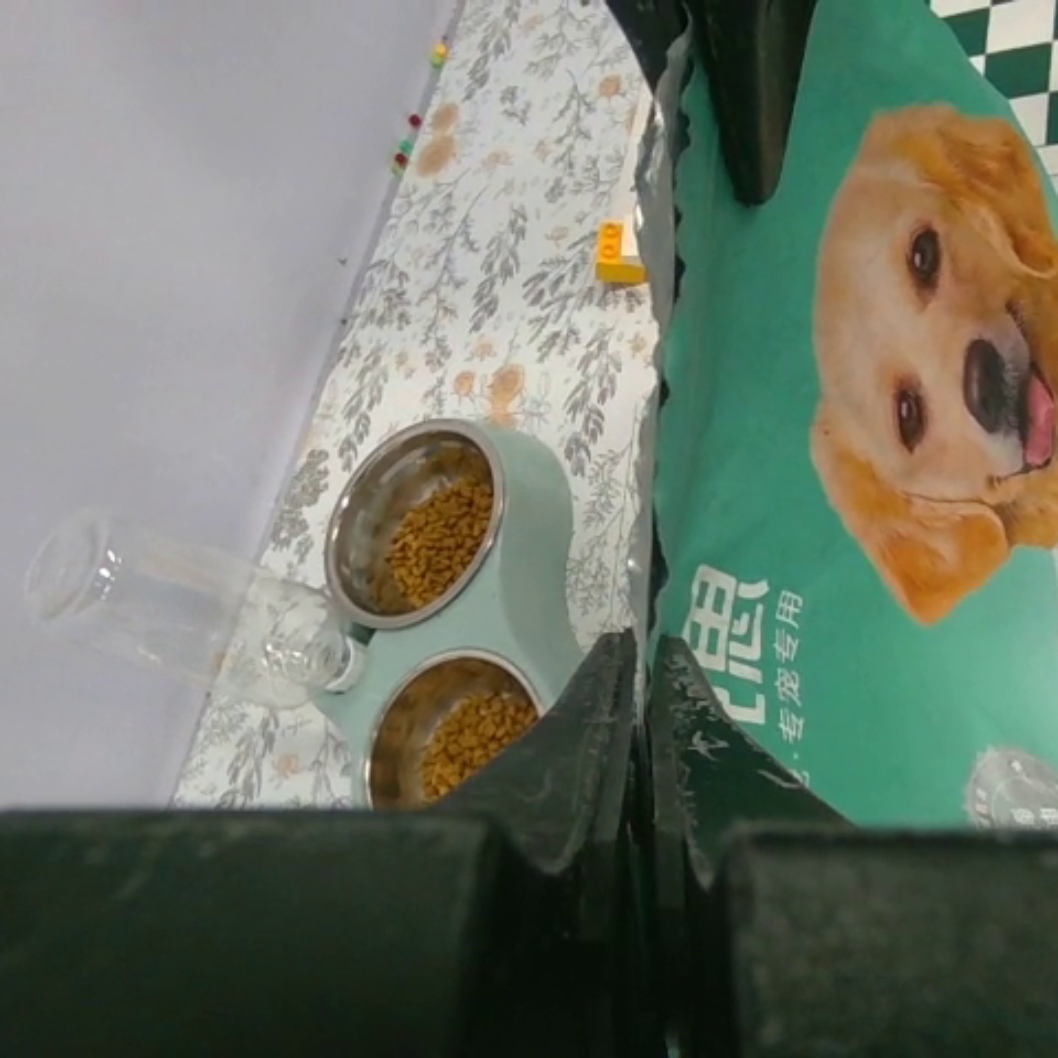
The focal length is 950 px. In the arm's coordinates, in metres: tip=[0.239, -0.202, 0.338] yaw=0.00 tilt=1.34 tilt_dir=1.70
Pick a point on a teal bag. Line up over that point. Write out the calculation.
Teal bag: at (909, 501)
Where the gripper would land: (993, 861)
Gap right in the image ≈ 0.032 m (measured in the arm's xy plane; from this camera angle, the point appears left of the landing spot)
Gap up in the image ≈ 0.047 m
Image right, in the arm's axes = (cos(yaw), sin(yaw)) = (cos(0.00), sin(0.00)) = (1.000, 0.000)
Image up, in the arm's axes = (-sin(yaw), cos(yaw)) = (0.000, 1.000)
Move = gap right × image right + gap up × image up = 0.032 × (1.000, 0.000) + 0.047 × (0.000, 1.000) = (0.032, 0.047) m
Goal = tip + move = (0.239, -0.202) + (0.032, 0.047) = (0.271, -0.155) m
Length of the move = √(0.032² + 0.047²) = 0.057 m
Lined up already (within 0.02 m)? 0.057 ≥ 0.02, so no
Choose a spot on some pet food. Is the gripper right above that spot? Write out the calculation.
Pet food: at (492, 715)
Where the gripper would land: (993, 861)
Gap right in the image ≈ -0.248 m
Gap up in the image ≈ 0.085 m
Image right, in the arm's axes = (cos(yaw), sin(yaw)) = (cos(0.00), sin(0.00)) = (1.000, 0.000)
Image up, in the arm's axes = (-sin(yaw), cos(yaw)) = (0.000, 1.000)
Move = gap right × image right + gap up × image up = -0.248 × (1.000, 0.000) + 0.085 × (0.000, 1.000) = (-0.248, 0.085) m
Goal = tip + move = (0.239, -0.202) + (-0.248, 0.085) = (-0.009, -0.117) m
Length of the move = √((-0.248)² + 0.085²) = 0.262 m
Lined up (within 0.02 m)? 0.262 ≥ 0.02, so no
